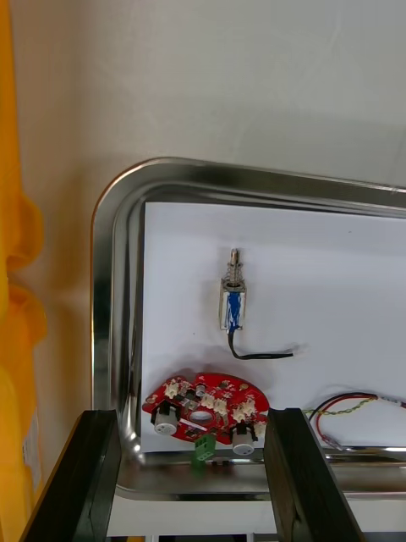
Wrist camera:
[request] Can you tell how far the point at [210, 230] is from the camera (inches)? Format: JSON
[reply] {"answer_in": 7.8}
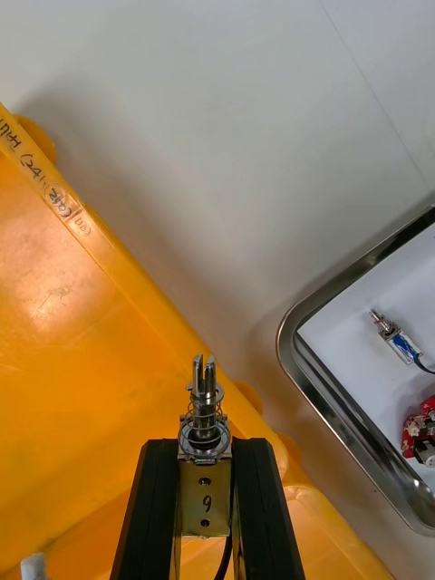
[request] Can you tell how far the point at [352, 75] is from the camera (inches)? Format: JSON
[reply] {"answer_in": 9.5}
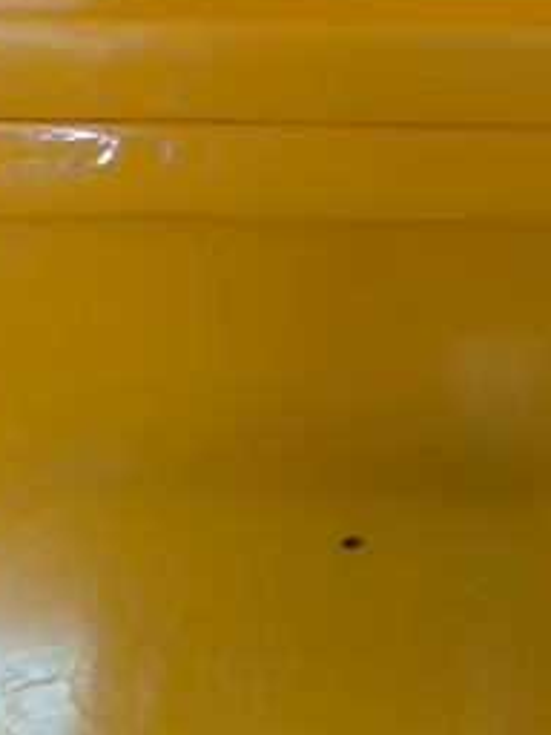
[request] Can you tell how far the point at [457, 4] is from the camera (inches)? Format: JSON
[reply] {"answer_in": 8.9}
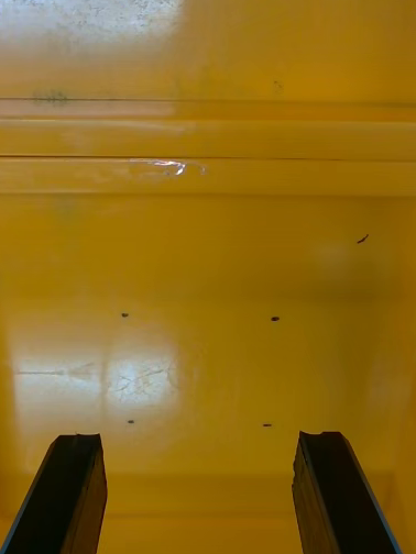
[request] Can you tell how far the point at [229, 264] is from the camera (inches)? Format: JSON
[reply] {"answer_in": 10.3}
